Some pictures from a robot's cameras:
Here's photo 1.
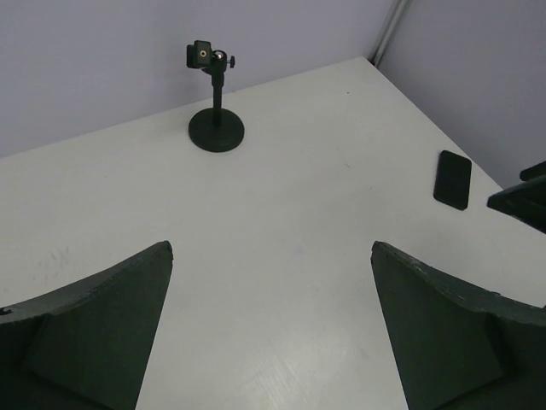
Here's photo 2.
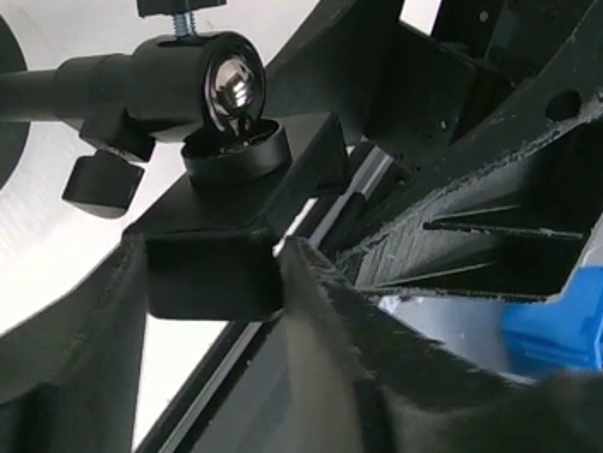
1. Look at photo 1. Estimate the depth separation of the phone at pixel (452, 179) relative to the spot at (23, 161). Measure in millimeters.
131 mm
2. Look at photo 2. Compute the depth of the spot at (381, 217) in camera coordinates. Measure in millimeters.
184 mm
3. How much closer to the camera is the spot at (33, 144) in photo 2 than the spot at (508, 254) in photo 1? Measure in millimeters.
329 mm
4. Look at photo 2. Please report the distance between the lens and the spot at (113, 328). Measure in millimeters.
96 mm
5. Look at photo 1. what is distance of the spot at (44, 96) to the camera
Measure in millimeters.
529 mm
